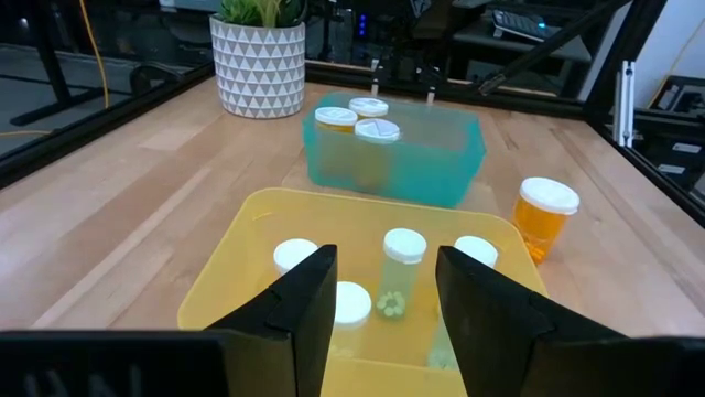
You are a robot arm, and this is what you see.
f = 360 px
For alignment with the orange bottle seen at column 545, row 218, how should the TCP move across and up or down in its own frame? You'd move 14.5 centimetres to the right and 5.6 centimetres down.
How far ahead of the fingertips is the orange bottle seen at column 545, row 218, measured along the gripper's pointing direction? 17.3 centimetres or so.
